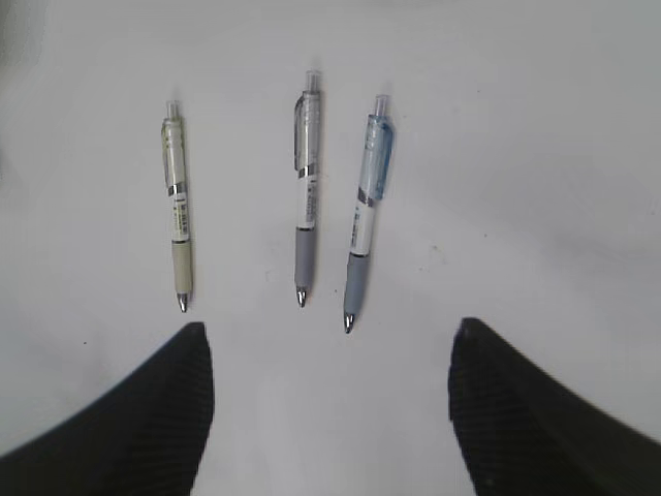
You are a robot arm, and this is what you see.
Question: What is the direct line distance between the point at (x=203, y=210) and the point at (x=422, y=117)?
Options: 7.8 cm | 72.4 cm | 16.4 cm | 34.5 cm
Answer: 16.4 cm

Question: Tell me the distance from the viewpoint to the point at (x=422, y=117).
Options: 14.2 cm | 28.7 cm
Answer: 28.7 cm

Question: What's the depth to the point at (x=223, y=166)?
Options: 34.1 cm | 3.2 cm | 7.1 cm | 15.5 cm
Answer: 34.1 cm

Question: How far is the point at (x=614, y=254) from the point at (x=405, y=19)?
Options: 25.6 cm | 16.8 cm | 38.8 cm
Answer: 16.8 cm

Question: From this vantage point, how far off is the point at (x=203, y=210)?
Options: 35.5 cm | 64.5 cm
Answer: 35.5 cm

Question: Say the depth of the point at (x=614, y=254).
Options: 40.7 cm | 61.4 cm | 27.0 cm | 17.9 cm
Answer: 27.0 cm

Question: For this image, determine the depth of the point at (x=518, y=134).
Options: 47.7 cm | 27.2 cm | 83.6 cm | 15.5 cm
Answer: 27.2 cm

